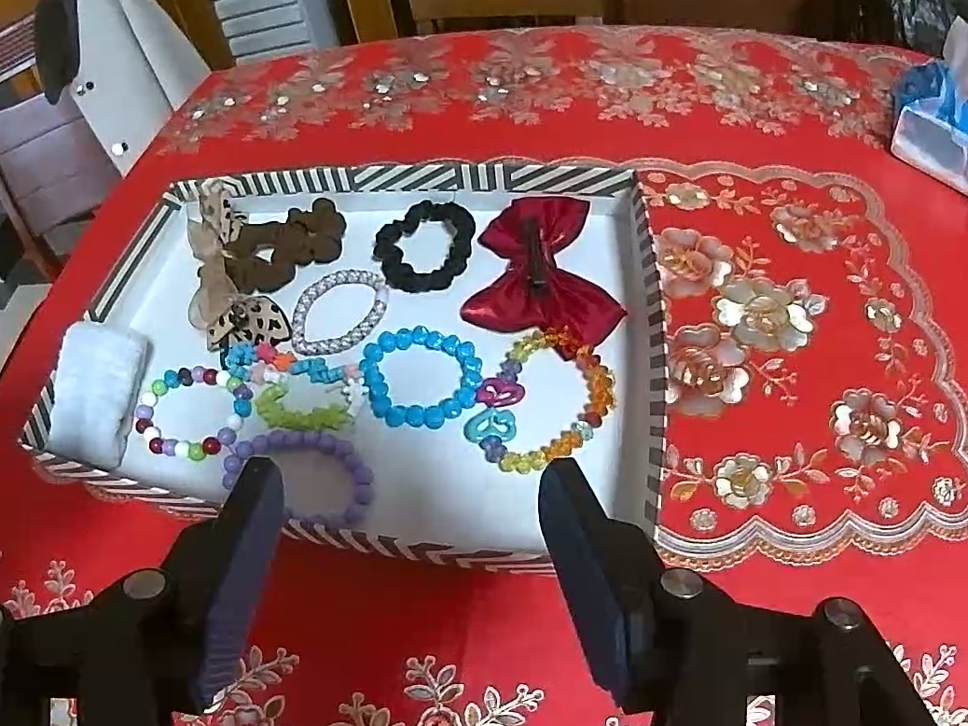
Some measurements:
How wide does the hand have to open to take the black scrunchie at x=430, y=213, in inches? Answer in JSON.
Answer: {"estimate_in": 2.3}
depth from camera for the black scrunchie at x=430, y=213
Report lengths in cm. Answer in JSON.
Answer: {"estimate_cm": 35.5}
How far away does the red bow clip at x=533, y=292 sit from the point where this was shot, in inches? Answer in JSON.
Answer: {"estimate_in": 11.7}
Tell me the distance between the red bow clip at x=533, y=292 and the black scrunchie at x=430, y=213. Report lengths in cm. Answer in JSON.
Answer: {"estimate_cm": 9.4}
